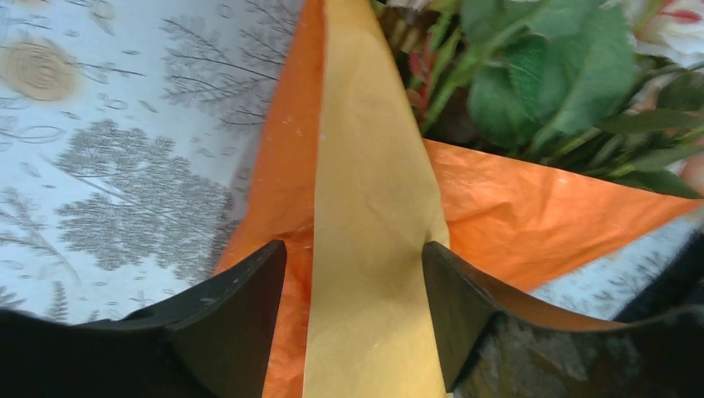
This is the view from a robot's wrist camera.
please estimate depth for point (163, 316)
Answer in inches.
2.7 inches.
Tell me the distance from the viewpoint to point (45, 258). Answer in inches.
8.0 inches.
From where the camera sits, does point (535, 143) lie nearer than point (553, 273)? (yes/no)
Yes.
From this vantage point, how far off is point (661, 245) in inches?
13.1 inches.
